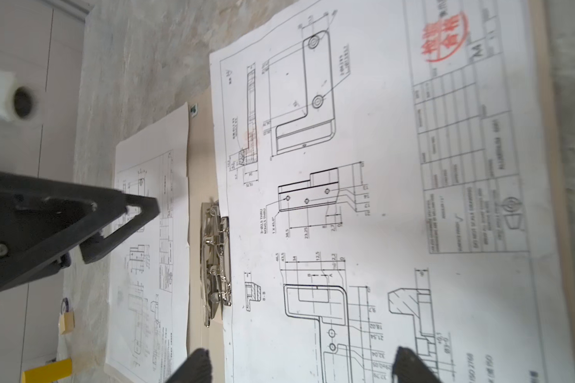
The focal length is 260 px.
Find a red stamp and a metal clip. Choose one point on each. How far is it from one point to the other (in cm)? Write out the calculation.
Red stamp: at (444, 35), depth ≈ 13.6 cm
Metal clip: at (215, 231), depth ≈ 24.2 cm
Offset in the image plane ≈ 18.7 cm
Depth offset = 24.2 - 13.6 = 10.6 cm
Total distance = sqrt(offset in the image plane^2 + depth offset^2) = sqrt(18.7^2 + 10.6^2) = 21.5 cm
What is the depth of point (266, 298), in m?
0.200
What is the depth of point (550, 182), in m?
0.109
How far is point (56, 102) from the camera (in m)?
0.583
